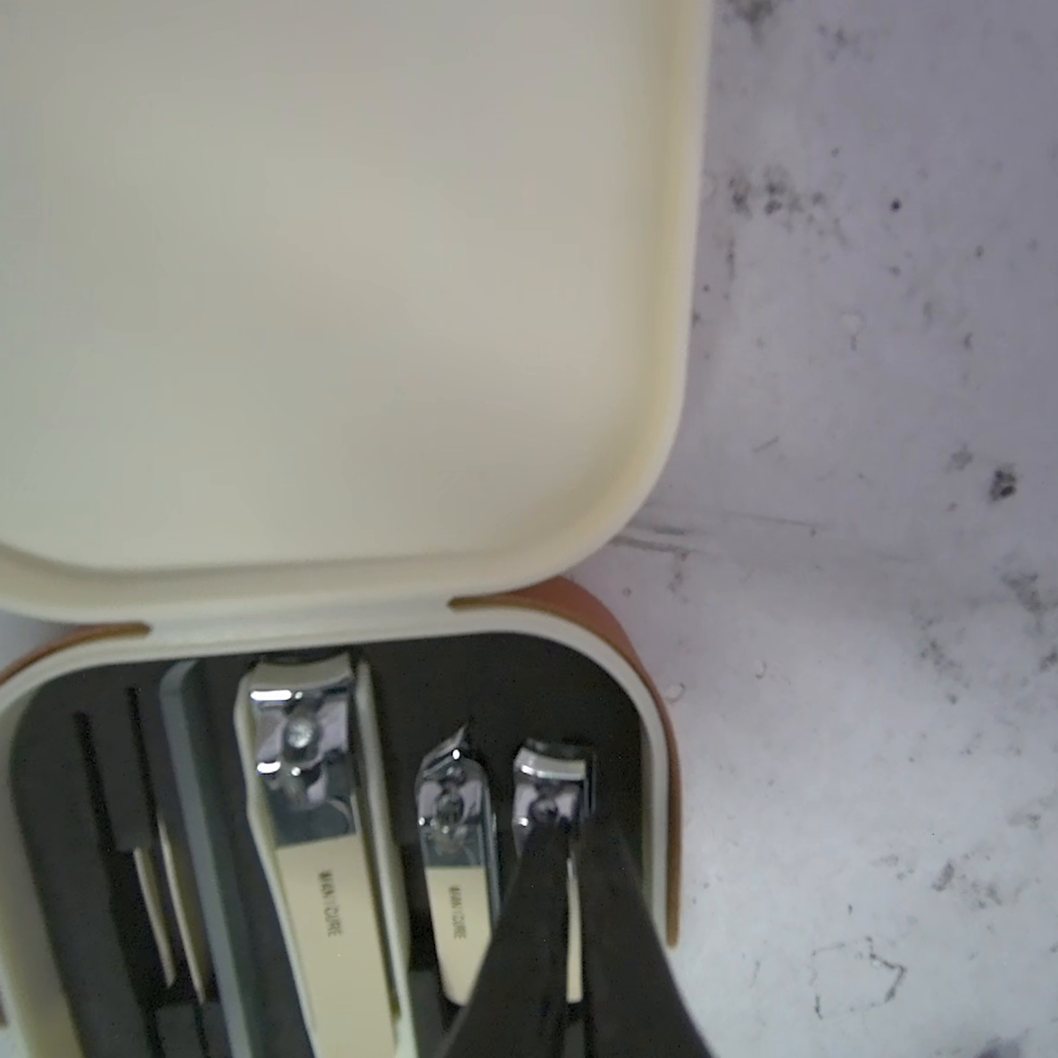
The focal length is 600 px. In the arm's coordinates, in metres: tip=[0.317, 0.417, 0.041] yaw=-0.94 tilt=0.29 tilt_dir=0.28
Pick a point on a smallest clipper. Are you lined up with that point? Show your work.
Smallest clipper: pixel (553, 775)
Spot straight below the gripper: (570, 832)
Offset right in the picture ≈ -0.003 m
Offset up in the picture ≈ 0.010 m
Picture right, in the arm's axes = (cos(yaw), sin(yaw)) = (cos(-0.94), sin(-0.94)) = (0.590, -0.808)
Picture up, in the arm's axes = (-sin(yaw), cos(yaw)) = (0.808, 0.590)
Move = offset right × picture right + offset up × picture up = -0.003 × (0.590, -0.808) + 0.010 × (0.808, 0.590) = (0.006, 0.008) m
Goal = tip + move = (0.317, 0.417) + (0.006, 0.008) = (0.323, 0.425) m
Length of the move = √(0.006² + 0.008²) = 0.010 m
Lined up (within 0.02 m)? 0.010 < 0.02, so yes
